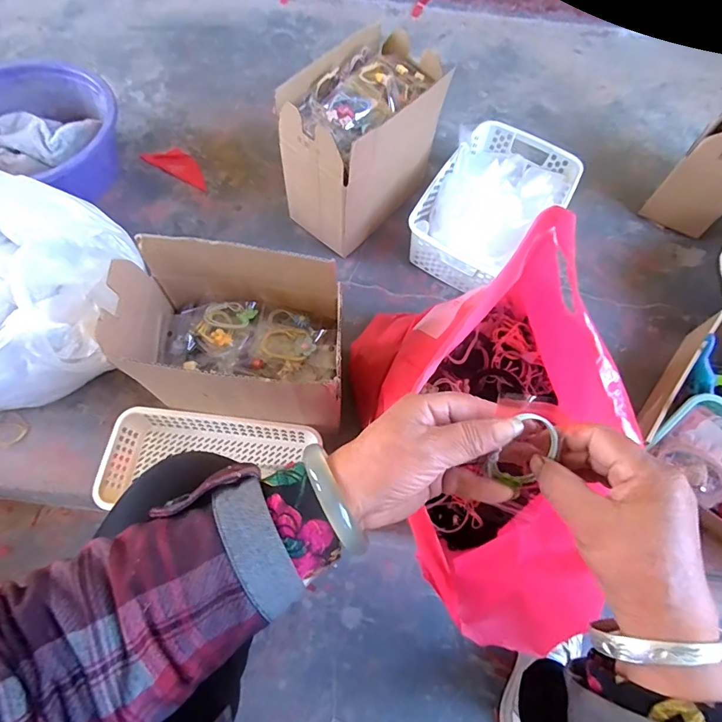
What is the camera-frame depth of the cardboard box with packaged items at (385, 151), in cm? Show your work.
Opposite edges: (288, 208), (439, 57)
Actual size parallel to the image plane ≈ 33.7 cm
Apparent size = sqrt((439 - 288)^2 + (208 - 57)^2) = 214 px
Focal length ≈ 450 px
Depth = focal length * actual size / apparent size = 450 * 33.7 / 214 = 70.9 cm
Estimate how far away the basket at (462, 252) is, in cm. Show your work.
Opposite edges: (542, 138), (434, 278)
Actual size parallel to the image plane ≈ 28.9 cm
Apparent size = sqrt((542 - 434)^2 + (278 - 138)^2) = 177 px
Depth = focal length * actual size / apparent size = 450 * 28.9 / 177 = 73.5 cm
